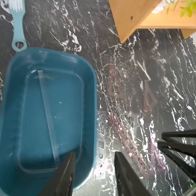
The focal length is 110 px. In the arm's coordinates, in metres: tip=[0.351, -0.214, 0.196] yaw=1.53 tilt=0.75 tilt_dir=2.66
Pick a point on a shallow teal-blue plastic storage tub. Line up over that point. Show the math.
Shallow teal-blue plastic storage tub: pixel (11, 118)
Going straight down, the gripper lands at: (67, 133)
Gap right in the picture ≈ -0.109 m
Gap up in the picture ≈ 0.033 m
Picture right, in the arm's axes = (cos(yaw), sin(yaw)) = (cos(1.53), sin(1.53)) = (0.041, 0.999)
Picture up, in the arm's axes = (-sin(yaw), cos(yaw)) = (-0.999, 0.041)
Move = gap right · picture right + gap up · picture up = -0.109 · (0.041, 0.999) + 0.033 · (-0.999, 0.041) = (-0.037, -0.108) m
Goal = tip + move = (0.351, -0.214) + (-0.037, -0.108) = (0.314, -0.322) m
Distance to move = √((-0.037)² + (-0.108)²) = 0.114 m
Lined up before moving (within 0.02 m)? 0.114 ≥ 0.02, so no
